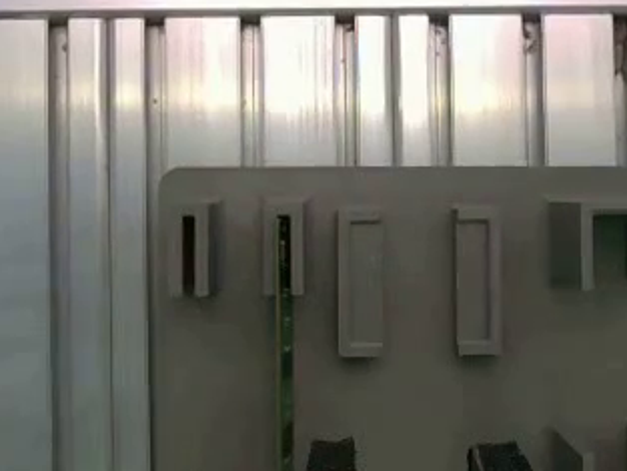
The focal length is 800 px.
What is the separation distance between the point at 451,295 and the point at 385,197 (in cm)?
4.8

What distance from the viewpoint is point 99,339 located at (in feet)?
1.104

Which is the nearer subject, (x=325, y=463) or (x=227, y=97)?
(x=325, y=463)

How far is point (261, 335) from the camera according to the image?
0.328 metres

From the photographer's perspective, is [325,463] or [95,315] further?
[95,315]

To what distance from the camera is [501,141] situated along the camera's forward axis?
1.081 ft

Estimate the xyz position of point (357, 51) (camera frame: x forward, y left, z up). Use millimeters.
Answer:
(330, -19, 78)

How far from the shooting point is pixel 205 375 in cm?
32.9

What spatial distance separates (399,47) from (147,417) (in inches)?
7.31

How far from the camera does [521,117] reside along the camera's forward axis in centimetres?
32.9

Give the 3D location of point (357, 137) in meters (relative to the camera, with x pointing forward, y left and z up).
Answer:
(0.331, -0.019, 0.041)

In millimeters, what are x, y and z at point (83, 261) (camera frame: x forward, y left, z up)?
(335, 94, -10)

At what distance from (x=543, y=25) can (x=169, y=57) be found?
159 mm

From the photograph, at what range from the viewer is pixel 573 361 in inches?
12.84

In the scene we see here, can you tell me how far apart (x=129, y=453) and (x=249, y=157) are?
0.431 ft

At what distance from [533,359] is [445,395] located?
0.039 m

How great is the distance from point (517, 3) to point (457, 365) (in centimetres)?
15.4

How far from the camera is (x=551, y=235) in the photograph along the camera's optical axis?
1.047 ft

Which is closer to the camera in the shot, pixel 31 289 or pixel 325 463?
pixel 325 463

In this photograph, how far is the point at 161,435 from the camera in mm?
332

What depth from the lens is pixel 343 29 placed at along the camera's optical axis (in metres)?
0.334
